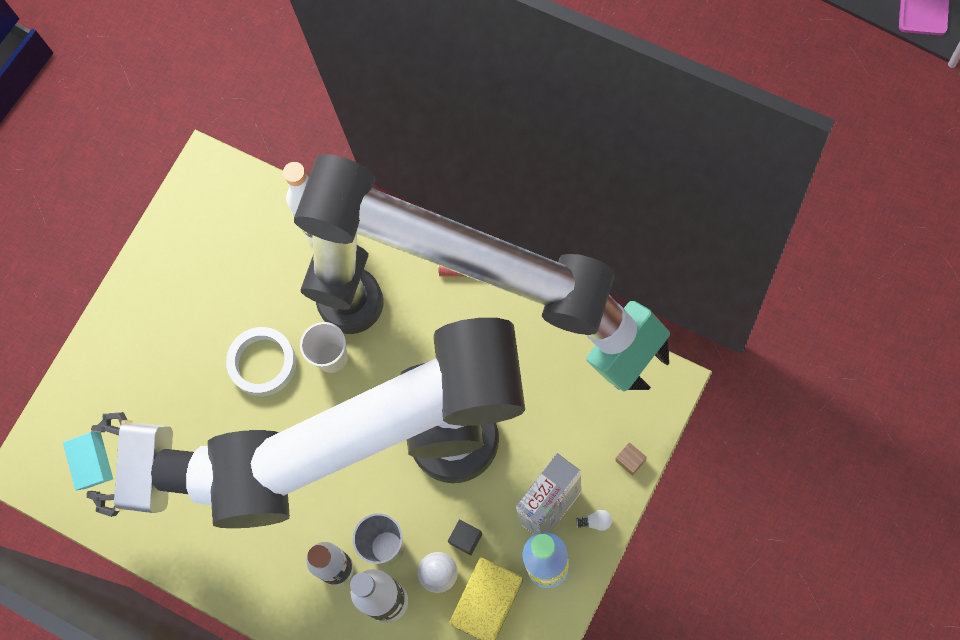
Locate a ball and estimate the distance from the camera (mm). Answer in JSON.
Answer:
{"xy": [437, 572], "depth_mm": 1922}

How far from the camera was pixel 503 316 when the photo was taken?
2082 mm

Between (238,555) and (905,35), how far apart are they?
6.430 ft

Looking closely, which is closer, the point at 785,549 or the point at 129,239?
the point at 129,239

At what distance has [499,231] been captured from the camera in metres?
2.964

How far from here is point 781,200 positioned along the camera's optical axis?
211.8 centimetres

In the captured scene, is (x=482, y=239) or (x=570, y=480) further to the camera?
(x=570, y=480)

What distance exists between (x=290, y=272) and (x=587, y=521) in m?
0.598

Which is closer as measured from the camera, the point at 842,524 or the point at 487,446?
the point at 487,446

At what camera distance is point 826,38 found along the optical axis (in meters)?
3.116

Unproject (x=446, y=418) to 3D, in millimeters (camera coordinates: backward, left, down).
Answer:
(-1664, 41, 119)

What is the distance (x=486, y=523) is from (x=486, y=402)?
0.416 metres

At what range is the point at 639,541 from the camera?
282.3cm

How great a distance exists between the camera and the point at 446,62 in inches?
89.18

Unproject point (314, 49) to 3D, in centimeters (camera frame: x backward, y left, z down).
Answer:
(-250.8, 30.1, -49.3)

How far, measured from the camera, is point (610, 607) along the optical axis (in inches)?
109.82

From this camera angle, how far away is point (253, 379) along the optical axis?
2.084 m

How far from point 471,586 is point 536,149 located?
2.753 ft

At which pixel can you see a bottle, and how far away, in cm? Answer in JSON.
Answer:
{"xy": [378, 595], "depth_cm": 180.0}
